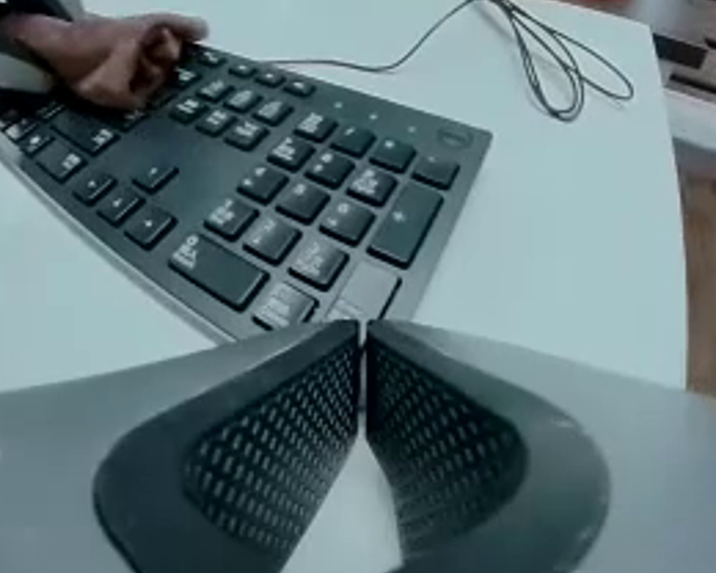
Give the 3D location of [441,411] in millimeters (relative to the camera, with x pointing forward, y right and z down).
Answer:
(86, 16, 25)

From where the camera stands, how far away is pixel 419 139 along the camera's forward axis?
0.167m

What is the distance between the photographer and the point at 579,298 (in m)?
0.150

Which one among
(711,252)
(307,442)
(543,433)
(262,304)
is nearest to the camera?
(543,433)

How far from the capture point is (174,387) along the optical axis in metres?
0.075

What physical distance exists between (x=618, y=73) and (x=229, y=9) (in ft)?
1.040

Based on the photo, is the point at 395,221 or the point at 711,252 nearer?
the point at 395,221

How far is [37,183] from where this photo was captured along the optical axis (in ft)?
0.513

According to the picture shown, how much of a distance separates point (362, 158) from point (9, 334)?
6.00 inches

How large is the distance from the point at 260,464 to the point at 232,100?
159mm

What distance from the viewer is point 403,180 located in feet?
0.512

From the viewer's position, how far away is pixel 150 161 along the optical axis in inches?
6.33

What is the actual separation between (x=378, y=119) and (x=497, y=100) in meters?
0.091

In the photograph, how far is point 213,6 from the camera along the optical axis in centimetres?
29.0

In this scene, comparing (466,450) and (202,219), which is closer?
(466,450)

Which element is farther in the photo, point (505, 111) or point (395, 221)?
point (505, 111)

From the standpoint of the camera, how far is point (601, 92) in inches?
8.79

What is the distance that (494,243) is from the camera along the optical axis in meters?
0.163

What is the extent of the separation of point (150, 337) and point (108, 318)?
0.061 feet

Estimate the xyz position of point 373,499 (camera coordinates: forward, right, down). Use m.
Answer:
(0.119, 0.004, 0.059)

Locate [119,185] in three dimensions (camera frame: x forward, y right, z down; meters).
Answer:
(0.154, -0.098, -0.035)

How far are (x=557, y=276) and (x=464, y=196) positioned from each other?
0.048m

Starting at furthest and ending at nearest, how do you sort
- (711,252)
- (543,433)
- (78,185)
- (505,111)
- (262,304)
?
(711,252)
(505,111)
(78,185)
(262,304)
(543,433)
